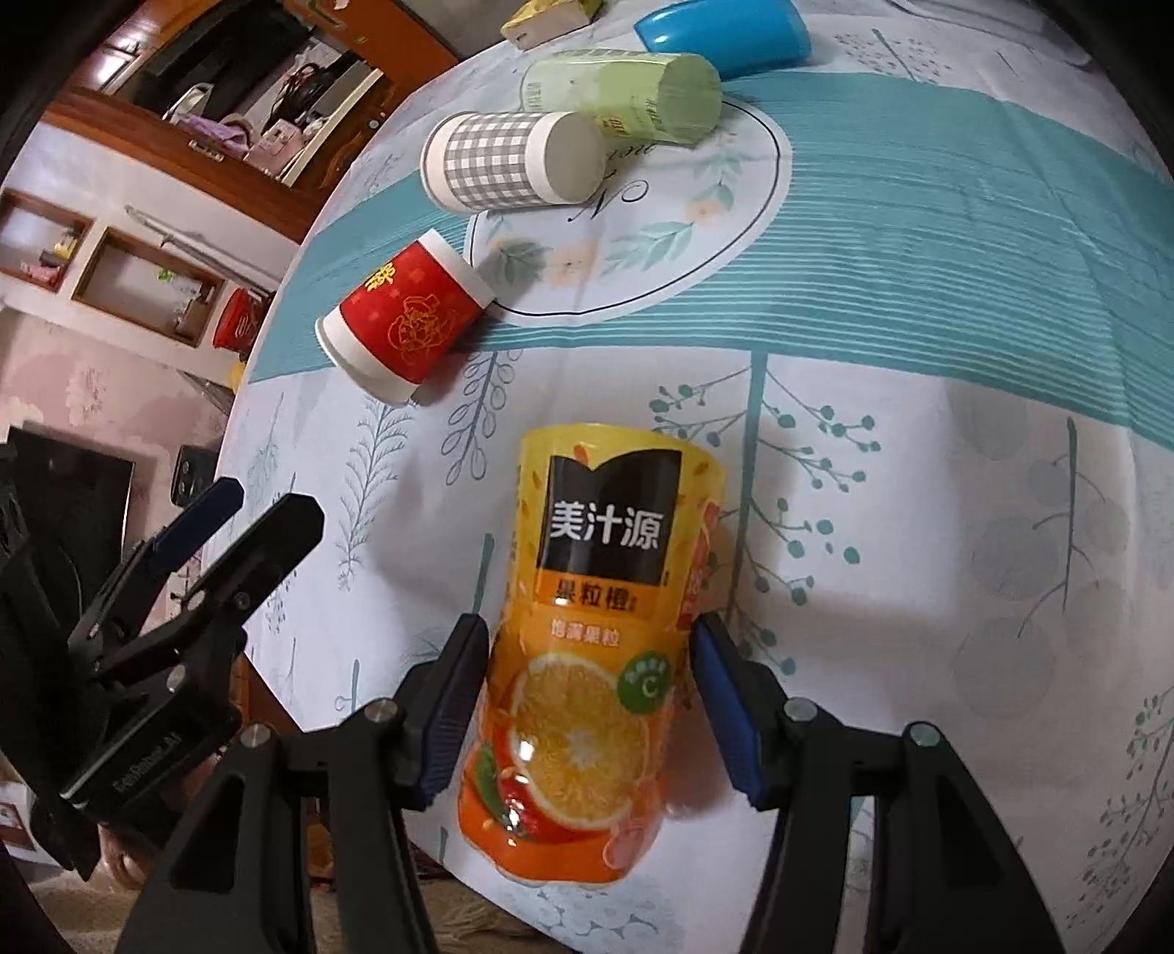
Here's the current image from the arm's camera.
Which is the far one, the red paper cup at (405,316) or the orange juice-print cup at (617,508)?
the red paper cup
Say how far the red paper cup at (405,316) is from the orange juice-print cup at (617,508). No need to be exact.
15 centimeters
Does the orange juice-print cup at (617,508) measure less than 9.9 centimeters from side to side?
yep
